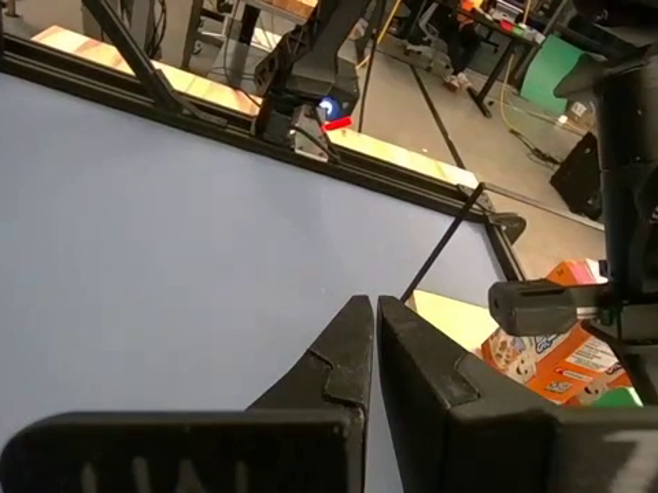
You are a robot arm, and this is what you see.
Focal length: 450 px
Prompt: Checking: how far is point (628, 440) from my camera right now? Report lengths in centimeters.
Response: Estimated at 3.4cm.

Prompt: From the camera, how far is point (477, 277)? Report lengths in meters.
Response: Estimated at 0.603m.

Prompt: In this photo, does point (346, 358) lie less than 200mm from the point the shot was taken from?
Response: Yes.

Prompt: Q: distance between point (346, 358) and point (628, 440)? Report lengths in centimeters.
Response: I'd say 4.4cm.

